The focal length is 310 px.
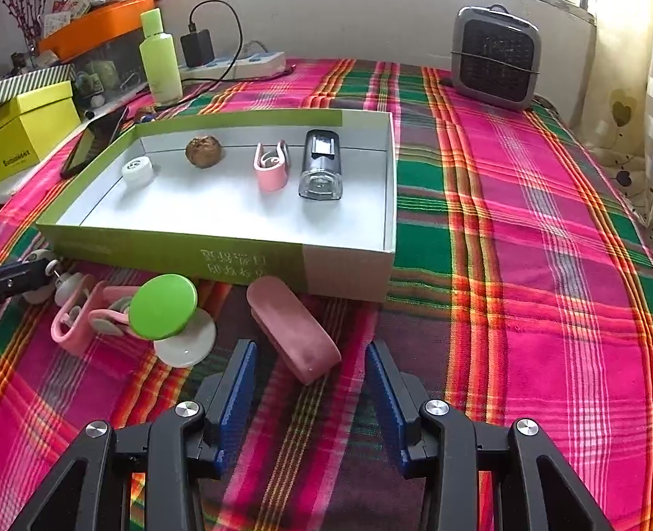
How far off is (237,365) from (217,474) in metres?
0.040

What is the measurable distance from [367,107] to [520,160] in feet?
0.534

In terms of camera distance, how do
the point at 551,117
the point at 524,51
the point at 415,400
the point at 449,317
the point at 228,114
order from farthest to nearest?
the point at 551,117 > the point at 524,51 > the point at 228,114 > the point at 449,317 > the point at 415,400

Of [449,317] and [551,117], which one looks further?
[551,117]

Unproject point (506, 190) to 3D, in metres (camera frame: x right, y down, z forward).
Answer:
(0.140, -0.058, 0.209)

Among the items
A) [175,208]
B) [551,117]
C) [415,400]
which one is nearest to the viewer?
[415,400]

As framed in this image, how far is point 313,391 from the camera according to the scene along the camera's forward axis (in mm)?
124

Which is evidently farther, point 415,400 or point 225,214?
point 225,214

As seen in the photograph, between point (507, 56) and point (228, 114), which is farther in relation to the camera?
point (507, 56)

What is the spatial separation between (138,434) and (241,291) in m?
0.099

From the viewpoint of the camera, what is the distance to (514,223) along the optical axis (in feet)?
0.602

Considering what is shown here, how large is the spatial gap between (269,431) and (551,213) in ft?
0.779

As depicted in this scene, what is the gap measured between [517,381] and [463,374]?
0.029 m

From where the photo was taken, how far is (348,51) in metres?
0.517

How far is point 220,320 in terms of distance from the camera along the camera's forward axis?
14.6 centimetres

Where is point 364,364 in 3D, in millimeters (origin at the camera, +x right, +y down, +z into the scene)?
(17, 43, 130)

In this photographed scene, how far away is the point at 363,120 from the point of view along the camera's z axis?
0.722ft

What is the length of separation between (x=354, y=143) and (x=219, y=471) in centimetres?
23.3

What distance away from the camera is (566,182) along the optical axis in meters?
0.223

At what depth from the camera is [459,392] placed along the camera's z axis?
11.8 cm

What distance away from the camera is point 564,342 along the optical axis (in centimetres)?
12.8

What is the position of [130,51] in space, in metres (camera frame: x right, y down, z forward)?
(-0.411, -0.464, 0.457)

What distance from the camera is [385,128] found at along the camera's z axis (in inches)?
8.74
